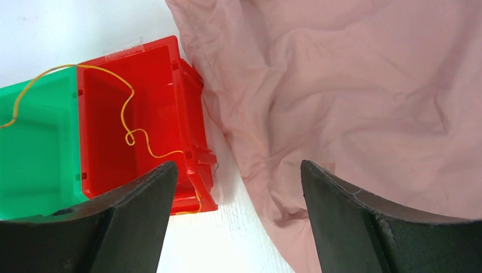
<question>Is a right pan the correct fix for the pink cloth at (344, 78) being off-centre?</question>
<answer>Yes.</answer>
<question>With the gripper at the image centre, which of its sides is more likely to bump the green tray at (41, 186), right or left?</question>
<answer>Left.</answer>
